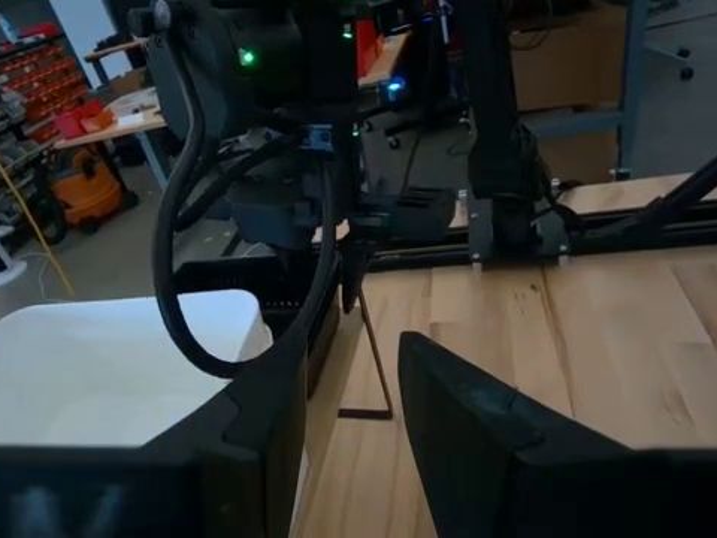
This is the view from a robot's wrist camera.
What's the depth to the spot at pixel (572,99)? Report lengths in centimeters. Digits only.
222.2
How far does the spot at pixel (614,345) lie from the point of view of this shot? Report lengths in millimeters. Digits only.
527
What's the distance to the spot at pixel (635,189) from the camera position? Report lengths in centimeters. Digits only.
75.9
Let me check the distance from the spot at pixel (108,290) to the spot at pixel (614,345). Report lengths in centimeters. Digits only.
266.5
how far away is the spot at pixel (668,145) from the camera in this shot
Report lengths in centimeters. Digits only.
258.2
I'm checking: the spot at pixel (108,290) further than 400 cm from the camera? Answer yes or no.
no
